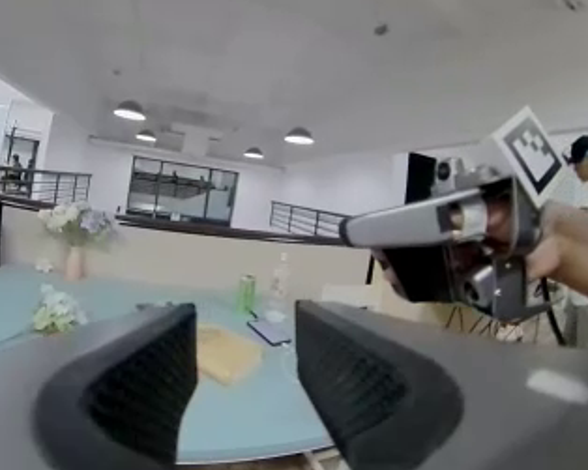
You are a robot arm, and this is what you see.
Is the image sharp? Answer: No, the image is rather soft and blurry, with wide-angle distortion.
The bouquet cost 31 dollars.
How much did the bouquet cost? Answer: The bouquet cost 31 dollars.
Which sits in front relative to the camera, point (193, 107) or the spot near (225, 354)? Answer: I'd say the spot near (225, 354).
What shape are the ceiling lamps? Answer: The hanging lamps are dome-shaped with round rims.
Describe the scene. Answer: A gripper with two black textured jaws is over a light blue table holding flowers, a green can, a clear bottle and a flat yellowish-tan item. On the right, a hand holds another device with a black-and-white square marker on it. Behind the table are a low pale partition, railings and a white-walled room with hanging lamps.
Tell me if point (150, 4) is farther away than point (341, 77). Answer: nope
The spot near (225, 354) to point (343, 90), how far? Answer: I'd say 4.53 meters.
